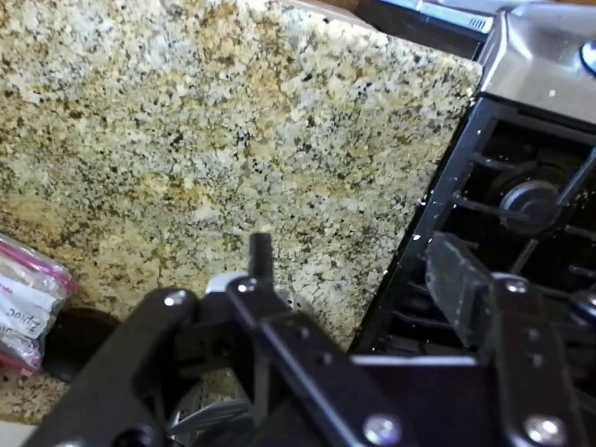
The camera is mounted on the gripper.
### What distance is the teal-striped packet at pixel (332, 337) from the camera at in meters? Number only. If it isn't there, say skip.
skip

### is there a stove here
yes

